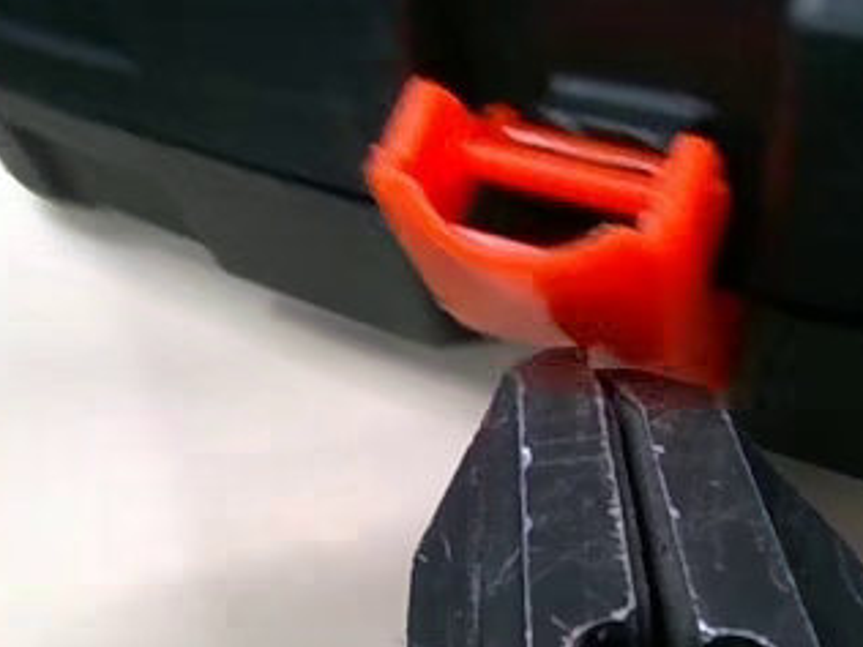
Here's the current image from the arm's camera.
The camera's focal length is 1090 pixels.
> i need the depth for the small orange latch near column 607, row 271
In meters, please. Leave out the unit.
0.082
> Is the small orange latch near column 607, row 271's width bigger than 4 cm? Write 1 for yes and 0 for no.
0
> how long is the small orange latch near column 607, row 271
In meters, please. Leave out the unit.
0.028
